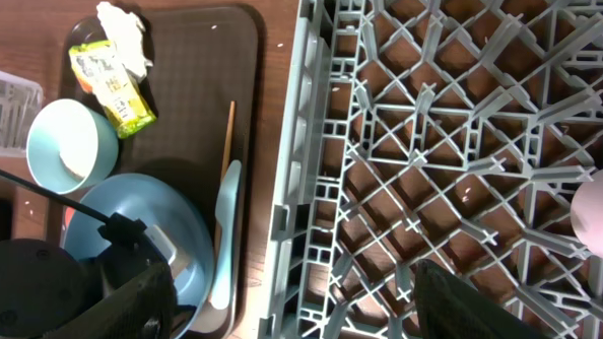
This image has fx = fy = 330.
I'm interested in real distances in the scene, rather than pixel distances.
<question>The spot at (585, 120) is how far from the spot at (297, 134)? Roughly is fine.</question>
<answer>25 centimetres</answer>
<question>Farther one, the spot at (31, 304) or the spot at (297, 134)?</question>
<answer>The spot at (297, 134)</answer>
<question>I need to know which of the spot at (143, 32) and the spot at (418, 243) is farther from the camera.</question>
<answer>The spot at (143, 32)</answer>
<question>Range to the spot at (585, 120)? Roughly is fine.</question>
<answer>29 centimetres</answer>
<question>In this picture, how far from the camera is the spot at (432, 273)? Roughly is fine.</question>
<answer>9 centimetres</answer>
